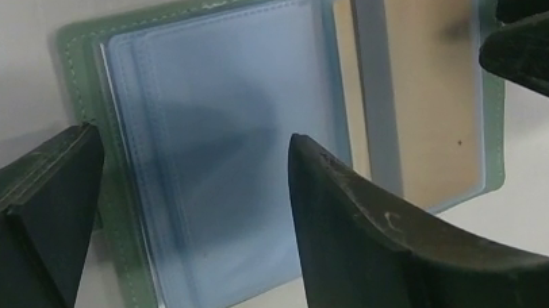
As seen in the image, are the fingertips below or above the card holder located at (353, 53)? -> below
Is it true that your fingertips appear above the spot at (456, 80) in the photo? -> no
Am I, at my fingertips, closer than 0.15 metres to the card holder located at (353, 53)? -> yes
